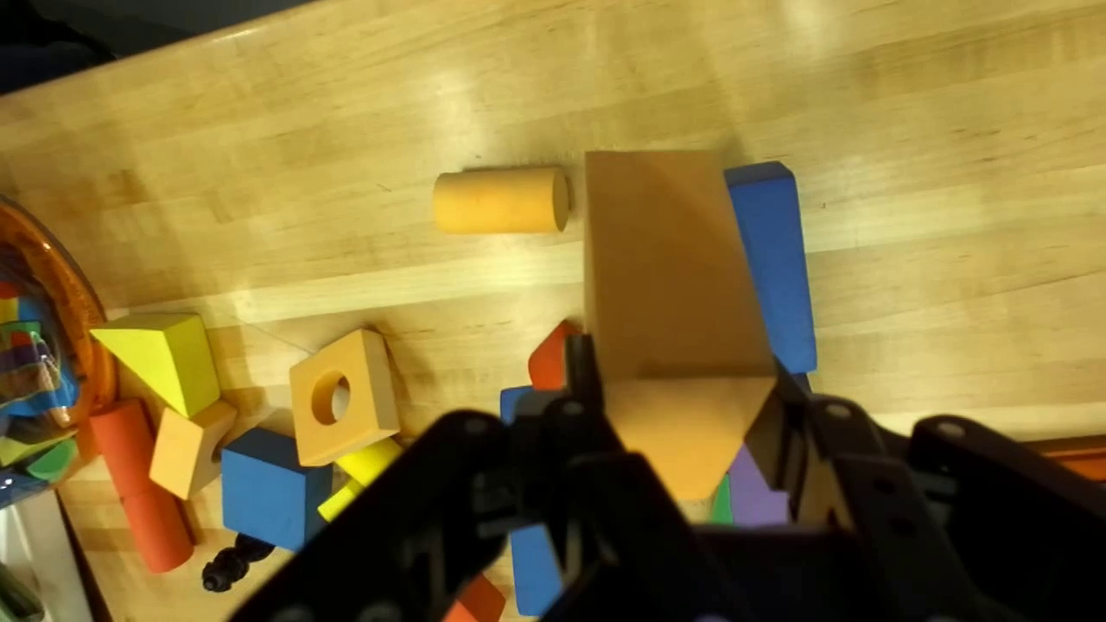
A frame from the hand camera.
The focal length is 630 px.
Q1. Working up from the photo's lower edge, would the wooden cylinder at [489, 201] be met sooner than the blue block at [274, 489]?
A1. no

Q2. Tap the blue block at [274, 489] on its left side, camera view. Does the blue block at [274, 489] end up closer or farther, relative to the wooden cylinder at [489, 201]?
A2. closer

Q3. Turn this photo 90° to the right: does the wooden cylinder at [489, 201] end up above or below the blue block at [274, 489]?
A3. below

